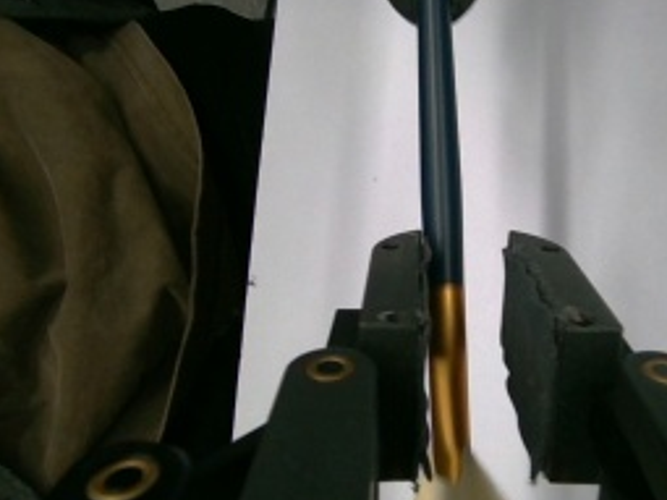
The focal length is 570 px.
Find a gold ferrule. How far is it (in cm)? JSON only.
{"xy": [448, 297], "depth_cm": 9.3}
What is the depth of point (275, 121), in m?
0.221
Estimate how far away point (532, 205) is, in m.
0.201
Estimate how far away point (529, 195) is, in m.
0.202
